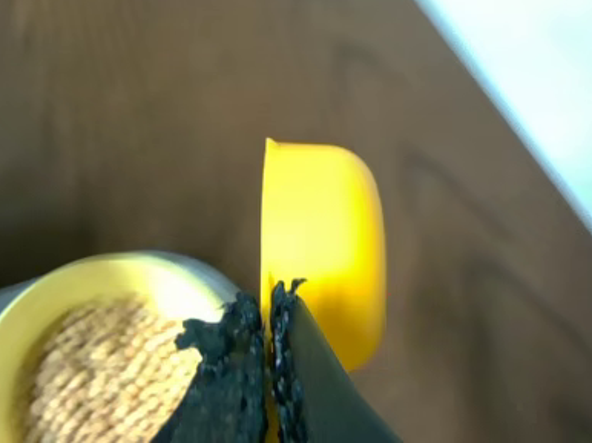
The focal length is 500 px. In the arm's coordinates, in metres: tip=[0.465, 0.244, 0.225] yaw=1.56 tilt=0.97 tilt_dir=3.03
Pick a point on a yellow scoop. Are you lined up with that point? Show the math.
Yellow scoop: at (325, 244)
Where the gripper would land if lowered vertically: (196, 420)
Offset right in the image ≈ 0.017 m
Offset up in the image ≈ 0.023 m
Image right, in the arm's axes = (cos(yaw), sin(yaw)) = (cos(1.56), sin(1.56)) = (0.011, 1.000)
Image up, in the arm's axes = (-sin(yaw), cos(yaw)) = (-1.000, 0.011)
Move = offset right * image right + offset up * image up = 0.017 * (0.011, 1.000) + 0.023 * (-1.000, 0.011) = (-0.023, 0.017) m
New position = tip + move = (0.465, 0.244) + (-0.023, 0.017) = (0.442, 0.261) m
Distance to move = sqrt((-0.023)^2 + 0.017^2) = 0.029 m
Lined up (within 0.02 m)? 0.029 >= 0.02, so no
